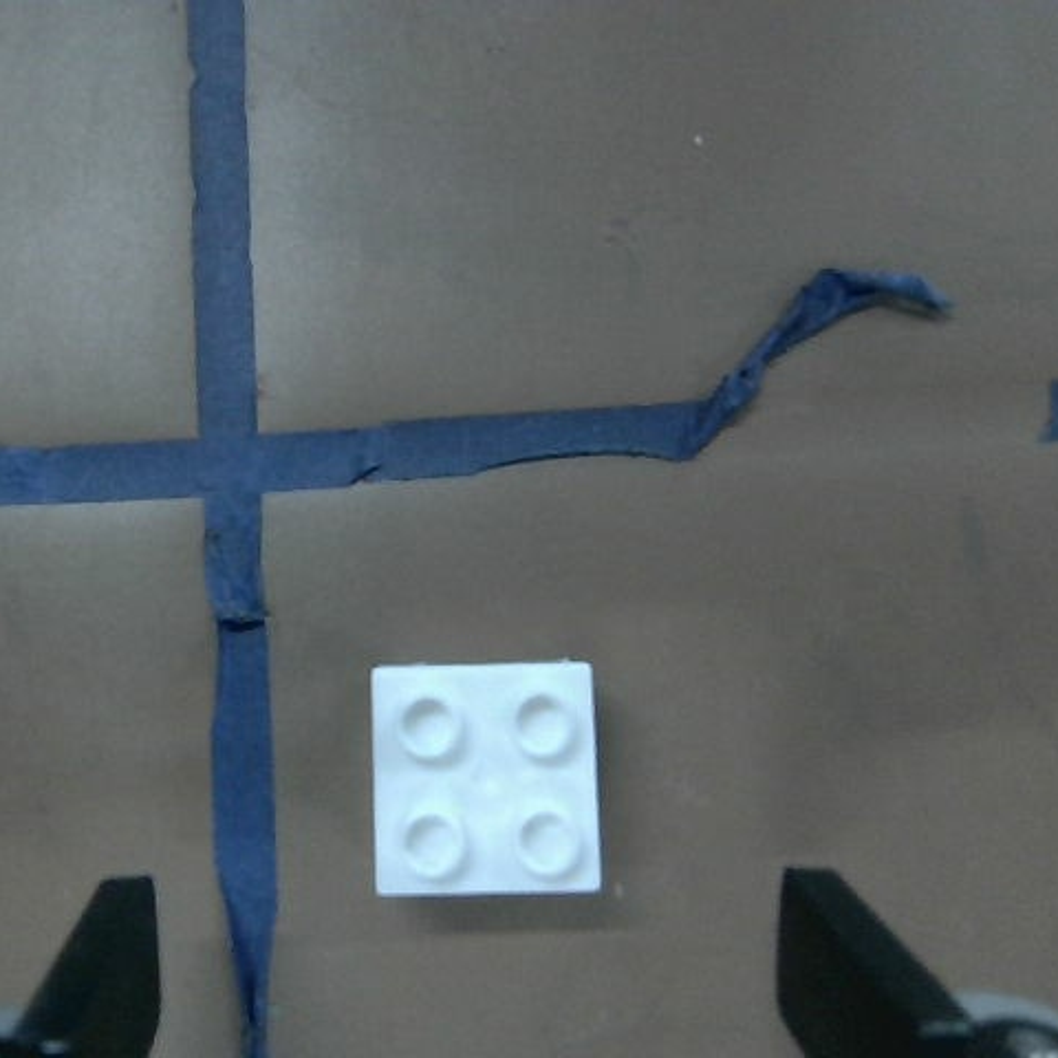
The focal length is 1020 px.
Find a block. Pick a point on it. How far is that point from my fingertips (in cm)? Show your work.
Where the fingertips would meet: pixel (463, 905), depth: about 16.0 cm
Block: pixel (481, 748), depth: about 14.7 cm
Ahead = object depth - fingertip depth = 14.7 - 16.0 = -1.3 cm
Right of the fingertips: about 0.2 cm
Down from the fingertips: about -2.7 cm
Distance = sqrt(ahead^2 + right^2 + down^2) = sqrt((-1.3)^2 + 0.2^2 + (-2.7)^2) = 3.0 cm
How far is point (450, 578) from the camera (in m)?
0.169
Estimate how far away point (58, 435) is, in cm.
17.5
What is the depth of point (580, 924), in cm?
16.2
